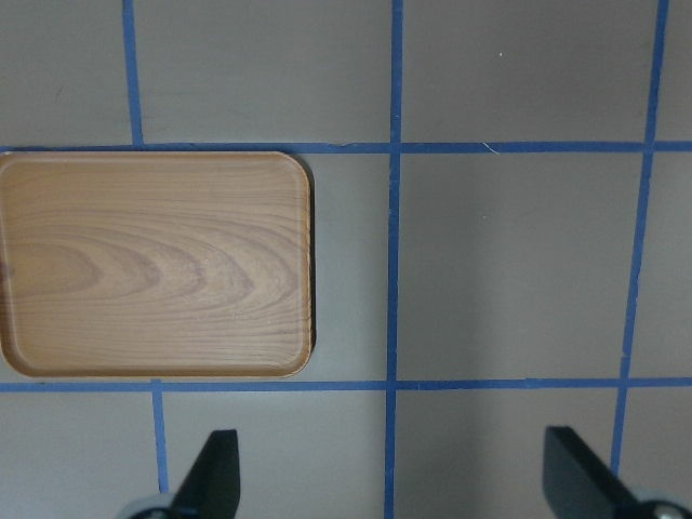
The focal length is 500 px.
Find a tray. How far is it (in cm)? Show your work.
Pixel: (149, 264)
Opposite edges: (156, 152), (156, 375)
Span in the image = 375 − 152 = 223 px
Real span ≈ 22.4 cm
Distance from the camera = focal length × real span ÷ span in the image = 500 × 22.4 ÷ 223 = 50.2 cm
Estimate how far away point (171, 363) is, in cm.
51.1
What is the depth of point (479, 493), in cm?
54.4
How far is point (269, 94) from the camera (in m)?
0.465
